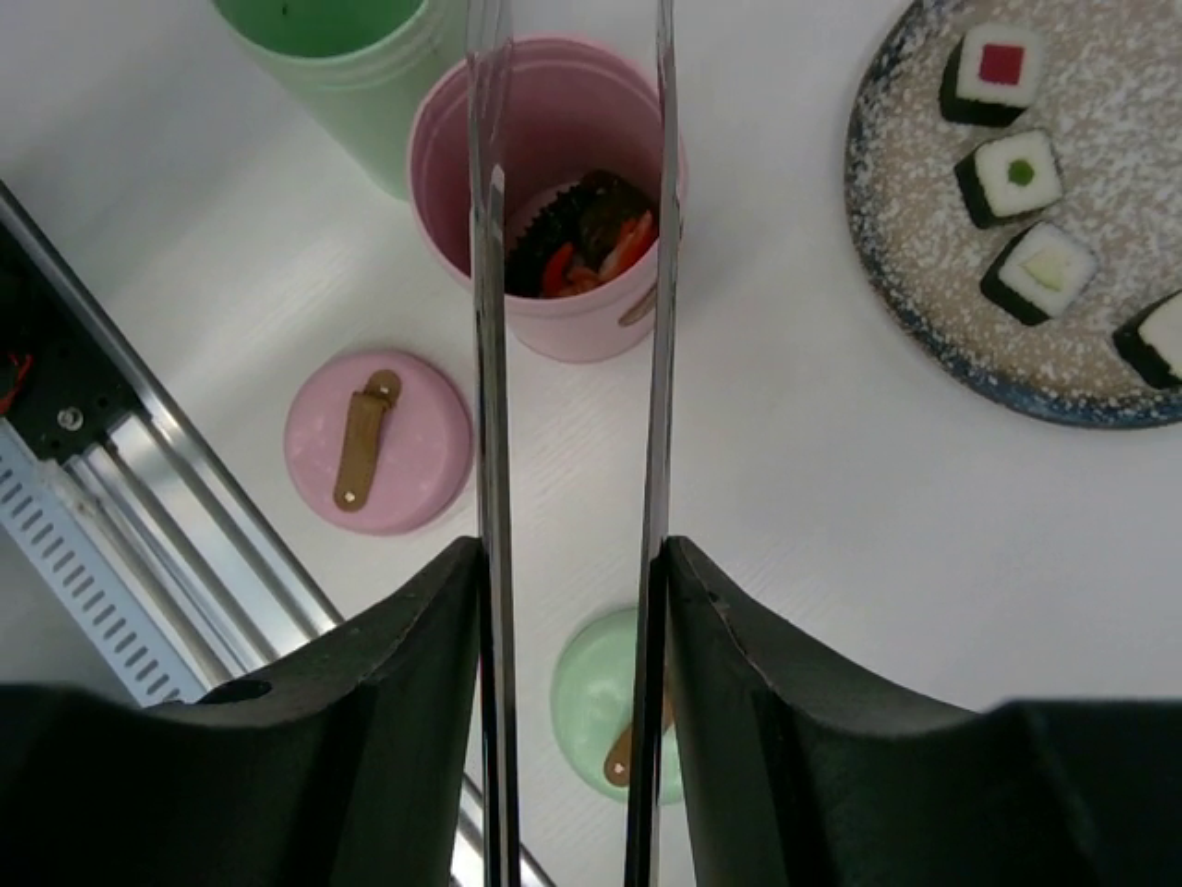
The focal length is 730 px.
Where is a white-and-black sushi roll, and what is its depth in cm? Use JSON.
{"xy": [1000, 60], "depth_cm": 37.1}
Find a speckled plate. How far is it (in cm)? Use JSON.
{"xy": [1110, 97], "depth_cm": 39.0}
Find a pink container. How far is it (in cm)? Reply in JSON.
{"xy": [584, 109], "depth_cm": 32.4}
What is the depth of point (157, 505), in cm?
43.9
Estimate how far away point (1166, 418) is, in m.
0.374
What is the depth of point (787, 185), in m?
0.410
